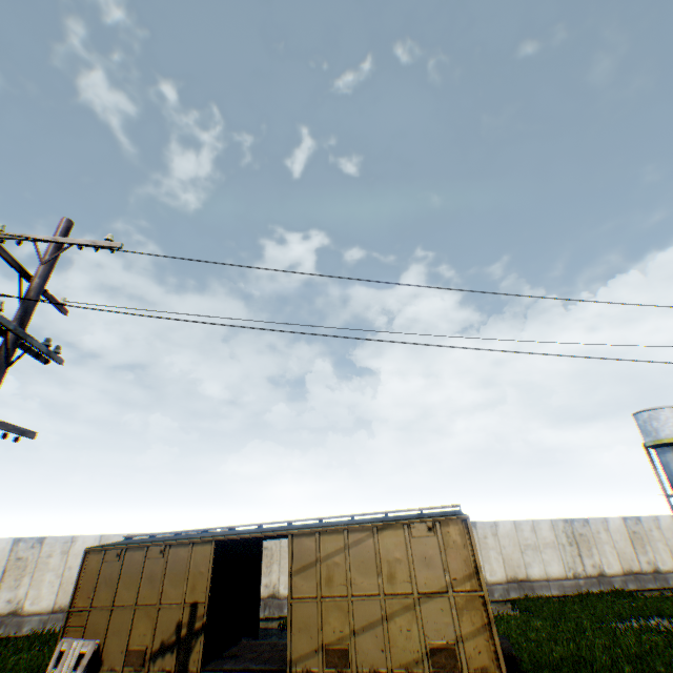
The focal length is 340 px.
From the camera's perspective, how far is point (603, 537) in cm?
2006

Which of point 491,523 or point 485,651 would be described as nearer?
point 485,651

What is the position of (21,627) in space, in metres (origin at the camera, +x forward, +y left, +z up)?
(14.41, 13.48, -12.45)

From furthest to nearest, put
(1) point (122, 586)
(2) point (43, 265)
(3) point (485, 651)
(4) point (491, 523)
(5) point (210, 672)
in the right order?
(4) point (491, 523), (1) point (122, 586), (5) point (210, 672), (3) point (485, 651), (2) point (43, 265)

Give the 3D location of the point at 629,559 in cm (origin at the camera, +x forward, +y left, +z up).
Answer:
(1973, -1718, -1310)

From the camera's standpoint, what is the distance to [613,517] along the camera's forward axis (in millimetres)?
20719

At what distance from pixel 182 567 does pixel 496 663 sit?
8.91m

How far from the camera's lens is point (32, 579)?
49.8 ft

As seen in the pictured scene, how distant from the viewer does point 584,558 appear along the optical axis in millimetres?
19344

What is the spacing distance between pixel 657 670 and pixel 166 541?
15.1 metres

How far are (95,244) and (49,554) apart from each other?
17.5 metres

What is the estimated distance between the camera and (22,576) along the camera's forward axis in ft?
49.8

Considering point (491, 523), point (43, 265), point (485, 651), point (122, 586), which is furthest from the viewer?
point (491, 523)

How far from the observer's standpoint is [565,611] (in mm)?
14898

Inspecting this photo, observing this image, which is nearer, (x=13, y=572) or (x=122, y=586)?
(x=122, y=586)

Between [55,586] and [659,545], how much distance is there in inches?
1290

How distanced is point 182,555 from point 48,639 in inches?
344

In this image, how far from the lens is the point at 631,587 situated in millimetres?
19031

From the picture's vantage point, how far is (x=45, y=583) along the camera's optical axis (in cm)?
1520

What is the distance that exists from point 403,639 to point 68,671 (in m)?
9.49

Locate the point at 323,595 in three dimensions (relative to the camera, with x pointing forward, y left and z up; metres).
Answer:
(9.07, 0.35, -6.99)

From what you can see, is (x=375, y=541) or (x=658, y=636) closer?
(x=375, y=541)

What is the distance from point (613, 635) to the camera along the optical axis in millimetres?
12102
